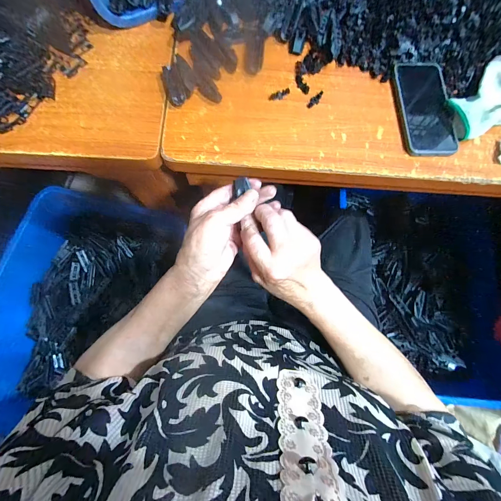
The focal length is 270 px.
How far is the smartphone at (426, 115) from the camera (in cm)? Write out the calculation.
Edges: (417, 63), (434, 156)
True size across the view ~ 14.8 cm
Apparent size = sqrt((434 - 417)**2 + (156 - 63)**2) = 95 px
Depth = focal length * true size / apparent size = 270 * 14.8 / 95 = 42.1 cm
